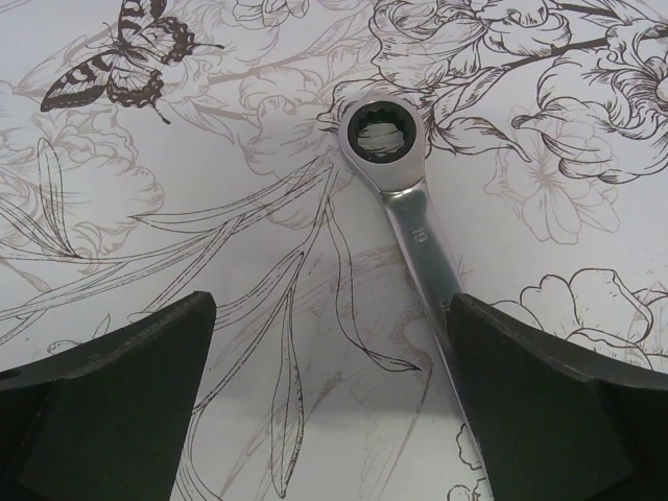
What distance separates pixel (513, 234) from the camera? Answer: Around 6.7 inches
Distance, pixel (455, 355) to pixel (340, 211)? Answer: Around 3.0 inches
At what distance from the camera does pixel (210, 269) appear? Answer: Around 6.9 inches
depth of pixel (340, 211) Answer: Around 7.0 inches
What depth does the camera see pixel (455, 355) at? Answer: Around 6.2 inches
